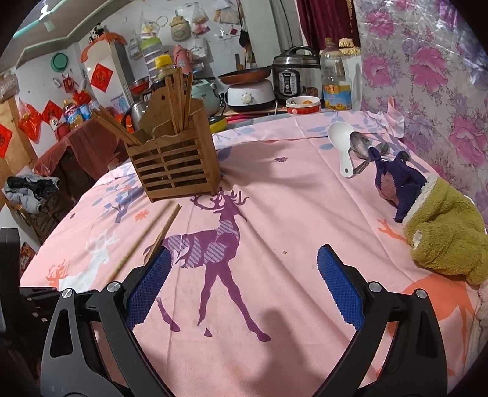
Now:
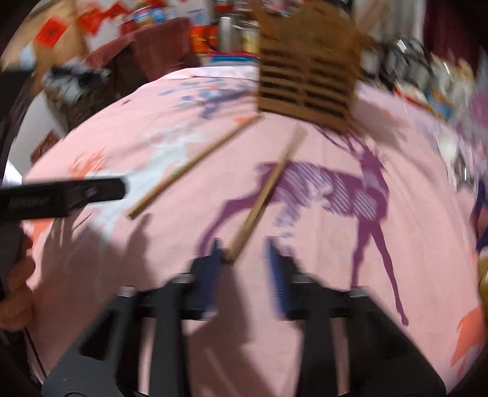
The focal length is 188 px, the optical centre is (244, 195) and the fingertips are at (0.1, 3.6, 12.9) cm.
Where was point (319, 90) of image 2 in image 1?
[180, 170]
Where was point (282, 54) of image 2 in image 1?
[144, 155]
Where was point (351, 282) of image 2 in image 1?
[199, 316]
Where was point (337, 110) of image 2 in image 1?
[201, 177]
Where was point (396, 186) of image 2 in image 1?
[246, 224]
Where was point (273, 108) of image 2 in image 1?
[160, 196]
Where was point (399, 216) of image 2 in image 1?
[248, 249]
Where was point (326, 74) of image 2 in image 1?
[179, 155]
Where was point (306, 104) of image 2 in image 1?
[178, 183]
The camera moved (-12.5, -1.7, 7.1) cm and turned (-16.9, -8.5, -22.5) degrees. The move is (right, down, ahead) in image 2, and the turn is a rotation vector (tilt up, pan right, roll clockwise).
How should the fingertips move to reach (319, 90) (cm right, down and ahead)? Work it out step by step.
Same point in image 1: (180, 170)
Lens distortion: too large to triangulate
Depth by eye ≈ 20.7 cm
Right of the camera ≈ 9.9 cm
Down from the camera ≈ -13.8 cm
Offset = (right, down, depth) - fingertips = (9.9, -13.8, 20.7) - (0.1, 3.6, 12.9) = (9.8, -17.4, 7.8) cm
Between the fingers? no
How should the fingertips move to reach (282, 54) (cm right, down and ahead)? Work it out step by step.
Same point in image 1: (144, 155)
Lens distortion: too large to triangulate
Depth by eye ≈ 19.4 cm
Right of the camera ≈ 5.0 cm
Down from the camera ≈ -18.5 cm
Offset = (right, down, depth) - fingertips = (5.0, -18.5, 19.4) - (0.1, 3.6, 12.9) = (4.9, -22.1, 6.5) cm
Between the fingers? no
